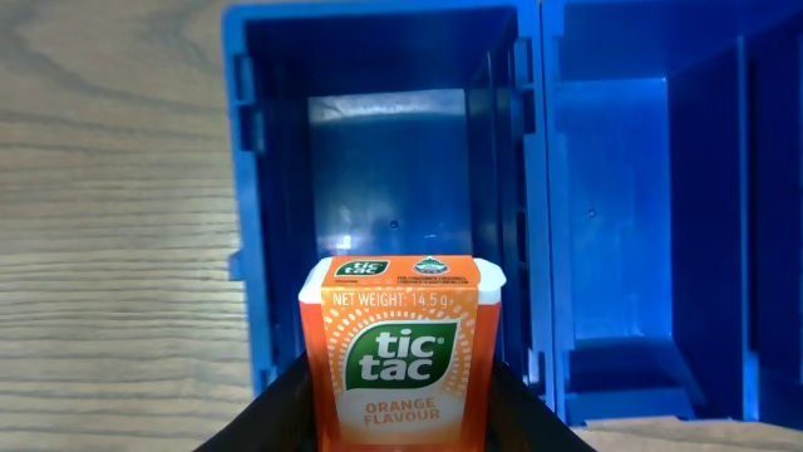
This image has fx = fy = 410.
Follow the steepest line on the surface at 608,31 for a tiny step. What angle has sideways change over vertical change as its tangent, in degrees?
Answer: 1°
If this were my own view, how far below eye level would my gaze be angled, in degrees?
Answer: 87°
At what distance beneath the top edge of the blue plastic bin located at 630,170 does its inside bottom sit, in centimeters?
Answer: 8 cm
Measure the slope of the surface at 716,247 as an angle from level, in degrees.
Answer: 89°
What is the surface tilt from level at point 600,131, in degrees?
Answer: 2°
